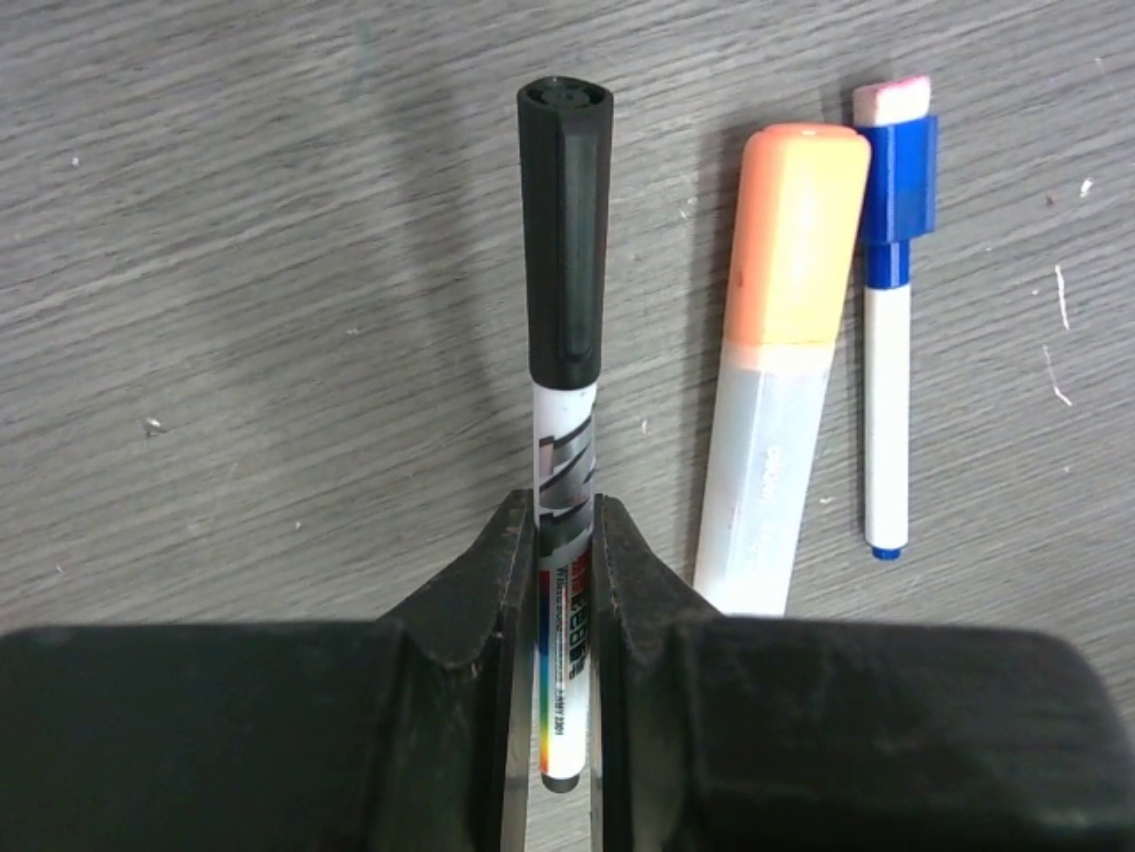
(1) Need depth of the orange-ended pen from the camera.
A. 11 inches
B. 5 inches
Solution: B.
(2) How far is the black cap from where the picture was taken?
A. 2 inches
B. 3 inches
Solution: B.
